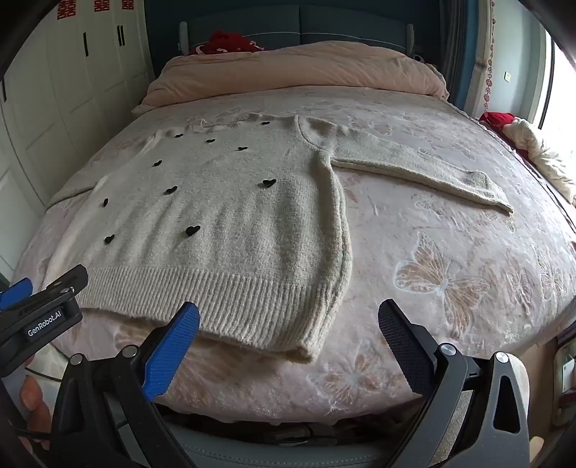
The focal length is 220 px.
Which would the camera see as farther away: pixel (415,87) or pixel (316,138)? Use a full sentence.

In terms of distance to the camera, between pixel (415,87) and pixel (316,138) the larger belongs to pixel (415,87).

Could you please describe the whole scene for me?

A cream knitted sweater with small dark hearts lies on a bed with a pale pink butterfly-patterned cover. A pink roll of bedding sits near the dark green headboard, with pale cupboard doors on the left and a curtain on the right. Black gripper parts are visible at the bottom and left edges of the photo.

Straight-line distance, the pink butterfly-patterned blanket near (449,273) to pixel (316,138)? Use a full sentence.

The vector from the pink butterfly-patterned blanket near (449,273) to pixel (316,138) has a length of 13.6 inches.

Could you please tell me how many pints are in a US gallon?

There are eight US pints in one US gallon.

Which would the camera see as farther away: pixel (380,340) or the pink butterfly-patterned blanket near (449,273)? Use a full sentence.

Seen from the camera, of pixel (380,340) and the pink butterfly-patterned blanket near (449,273) the further one is the pink butterfly-patterned blanket near (449,273).

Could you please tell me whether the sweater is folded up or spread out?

The sweater is mostly spread out flat, with one sleeve stretched out to the side.

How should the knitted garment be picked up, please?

Gently, supporting it without stretching the knit.

